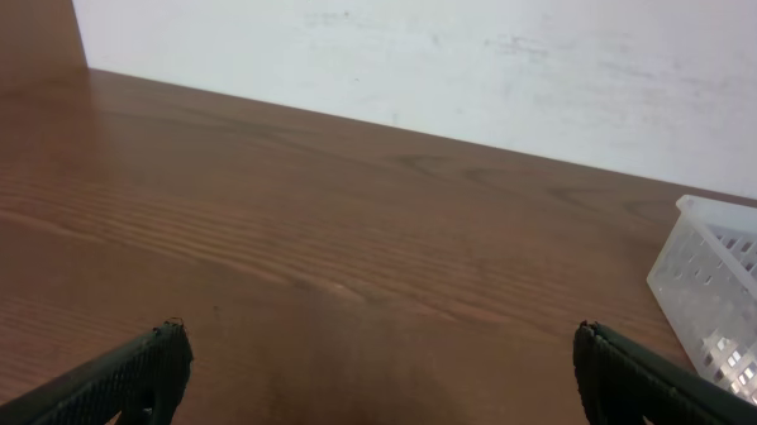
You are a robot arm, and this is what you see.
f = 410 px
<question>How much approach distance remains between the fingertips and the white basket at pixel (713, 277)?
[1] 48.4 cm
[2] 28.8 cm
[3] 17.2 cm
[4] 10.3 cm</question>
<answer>3</answer>
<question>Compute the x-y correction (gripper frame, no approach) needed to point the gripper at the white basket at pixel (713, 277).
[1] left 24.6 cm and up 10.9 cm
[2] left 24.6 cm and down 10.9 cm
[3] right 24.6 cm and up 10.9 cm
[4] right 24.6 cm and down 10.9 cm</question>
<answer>4</answer>
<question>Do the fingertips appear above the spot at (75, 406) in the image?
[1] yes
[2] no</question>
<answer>1</answer>
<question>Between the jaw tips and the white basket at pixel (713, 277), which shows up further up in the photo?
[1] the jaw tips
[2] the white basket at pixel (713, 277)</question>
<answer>2</answer>
